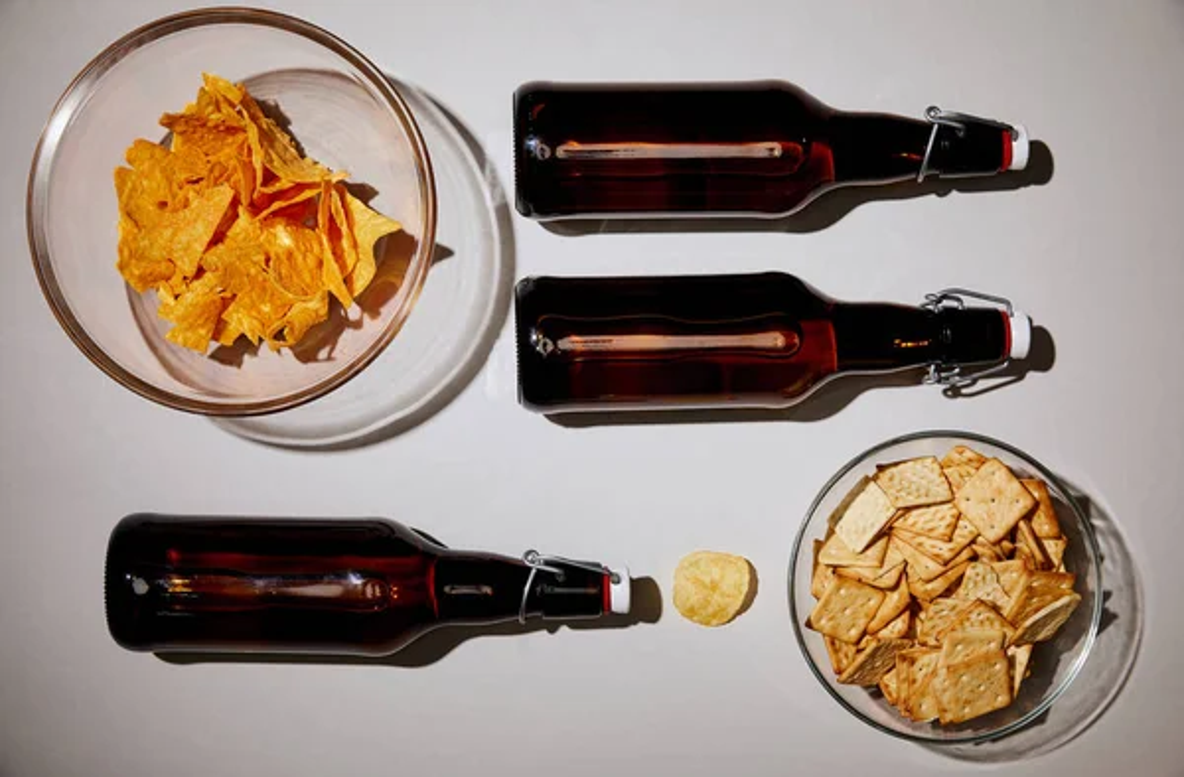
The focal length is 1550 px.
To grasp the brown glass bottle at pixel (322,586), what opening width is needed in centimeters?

6.3 cm.

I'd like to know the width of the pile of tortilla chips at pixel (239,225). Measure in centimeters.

13.2 cm.

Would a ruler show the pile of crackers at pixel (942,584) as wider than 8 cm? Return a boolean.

True

